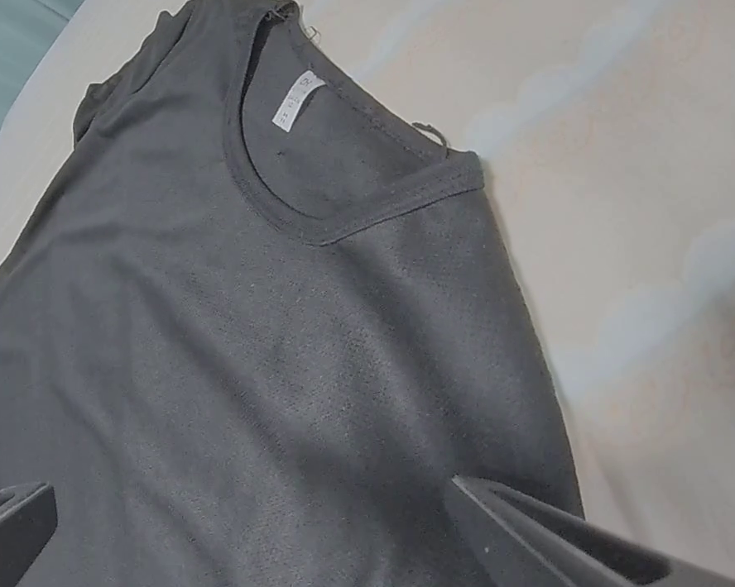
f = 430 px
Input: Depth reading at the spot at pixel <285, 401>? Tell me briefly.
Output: It's roughly 151mm from the lens.
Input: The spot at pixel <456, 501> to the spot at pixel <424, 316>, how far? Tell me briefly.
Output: I get 56mm.
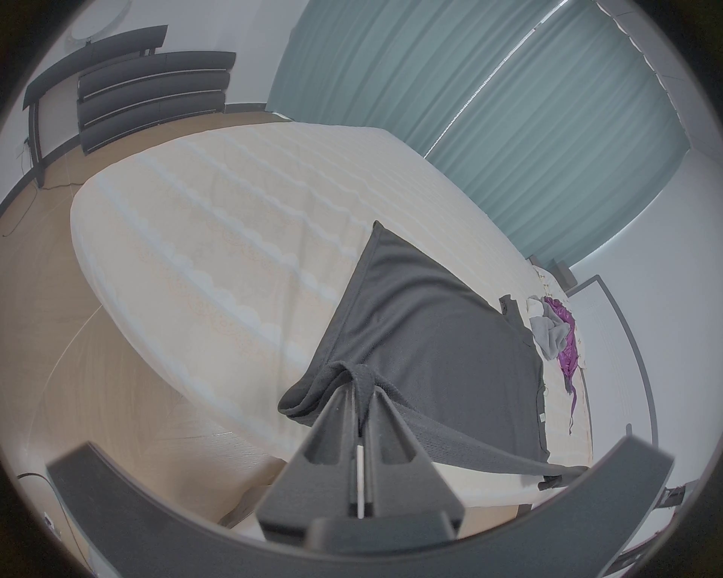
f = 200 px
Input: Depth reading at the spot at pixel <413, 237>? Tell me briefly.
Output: It's roughly 387mm from the lens.
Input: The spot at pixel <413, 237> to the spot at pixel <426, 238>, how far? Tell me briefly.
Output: I get 48mm.
